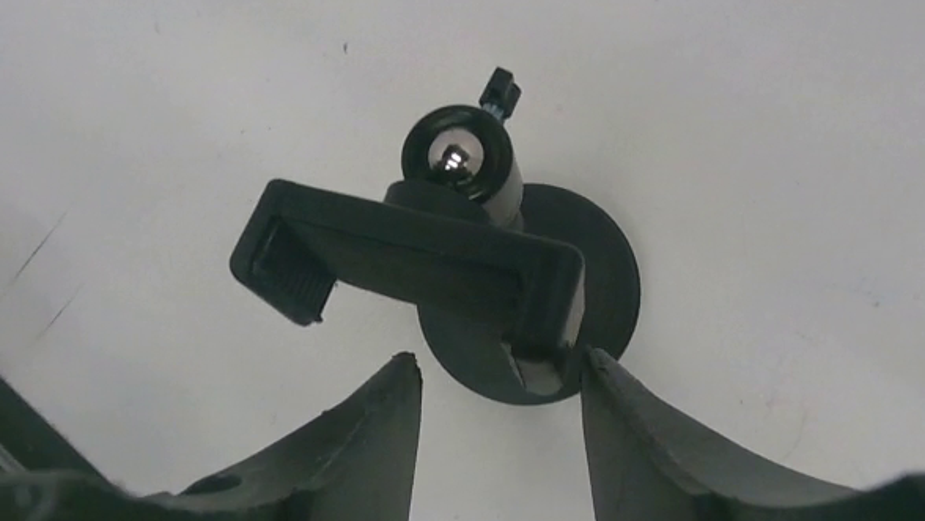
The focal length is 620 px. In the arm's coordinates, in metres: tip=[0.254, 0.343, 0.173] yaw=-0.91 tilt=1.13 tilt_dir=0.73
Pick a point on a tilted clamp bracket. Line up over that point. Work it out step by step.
Tilted clamp bracket: at (406, 265)
Where the gripper would land: (551, 404)
Gap right in the image ≈ -0.016 m
Gap up in the image ≈ 0.019 m
Image right, in the arm's axes = (cos(yaw), sin(yaw)) = (cos(-0.91), sin(-0.91)) = (0.614, -0.790)
Image up, in the arm's axes = (-sin(yaw), cos(yaw)) = (0.790, 0.614)
Move = gap right × image right + gap up × image up = -0.016 × (0.614, -0.790) + 0.019 × (0.790, 0.614) = (0.005, 0.024) m
Goal = tip + move = (0.254, 0.343) + (0.005, 0.024) = (0.259, 0.367) m
Length of the move = √(0.005² + 0.024²) = 0.025 m
Already lined up (within 0.02 m)? 0.025 ≥ 0.02, so no
